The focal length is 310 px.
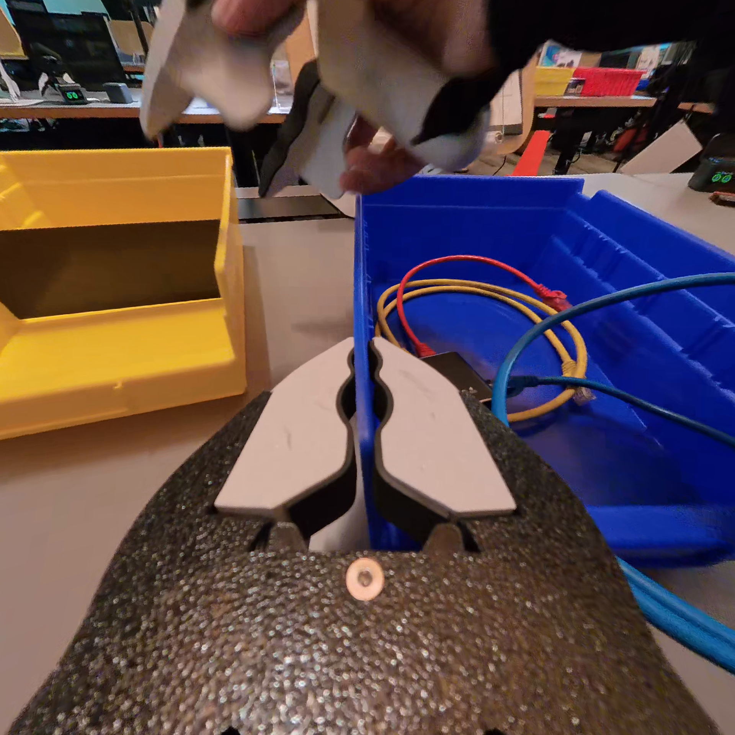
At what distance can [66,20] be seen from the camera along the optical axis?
1.801 metres

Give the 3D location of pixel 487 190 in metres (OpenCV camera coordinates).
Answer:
(0.112, -0.165, 0.287)

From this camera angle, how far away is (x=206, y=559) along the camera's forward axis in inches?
2.16

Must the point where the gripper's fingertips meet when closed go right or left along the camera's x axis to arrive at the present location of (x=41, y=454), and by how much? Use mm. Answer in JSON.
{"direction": "left", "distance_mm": 199}

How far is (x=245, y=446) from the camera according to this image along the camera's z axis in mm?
77

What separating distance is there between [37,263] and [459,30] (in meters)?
0.326

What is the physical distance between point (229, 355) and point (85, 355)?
158 mm

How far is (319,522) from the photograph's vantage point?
71 mm

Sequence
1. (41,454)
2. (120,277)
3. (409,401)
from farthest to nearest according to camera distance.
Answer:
(120,277), (41,454), (409,401)

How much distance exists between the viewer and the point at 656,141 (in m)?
2.530

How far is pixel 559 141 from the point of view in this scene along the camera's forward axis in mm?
4382

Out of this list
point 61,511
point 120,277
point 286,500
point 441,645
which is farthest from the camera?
point 120,277

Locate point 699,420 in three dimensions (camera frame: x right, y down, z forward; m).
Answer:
(0.195, 0.031, 0.181)

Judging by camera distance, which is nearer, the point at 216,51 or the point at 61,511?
the point at 216,51

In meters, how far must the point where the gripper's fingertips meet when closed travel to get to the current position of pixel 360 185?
0.104

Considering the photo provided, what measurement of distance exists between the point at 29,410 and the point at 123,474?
0.057 meters

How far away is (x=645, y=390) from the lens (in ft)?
0.698

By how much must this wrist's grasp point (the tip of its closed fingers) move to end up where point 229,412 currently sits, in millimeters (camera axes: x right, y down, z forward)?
(-96, 42, 72)

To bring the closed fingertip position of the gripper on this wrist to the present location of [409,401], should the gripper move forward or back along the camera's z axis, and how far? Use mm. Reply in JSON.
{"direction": "back", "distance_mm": 52}

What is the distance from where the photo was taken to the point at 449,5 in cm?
11.2

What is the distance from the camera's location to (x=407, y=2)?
11.5 centimetres

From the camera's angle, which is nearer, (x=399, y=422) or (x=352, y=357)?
(x=399, y=422)

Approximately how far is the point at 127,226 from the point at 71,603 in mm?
250

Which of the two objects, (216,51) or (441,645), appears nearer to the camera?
(441,645)

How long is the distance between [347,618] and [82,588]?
175mm

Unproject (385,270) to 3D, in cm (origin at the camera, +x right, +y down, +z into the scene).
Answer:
(1.9, -10.3, 32.6)

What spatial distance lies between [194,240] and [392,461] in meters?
0.280
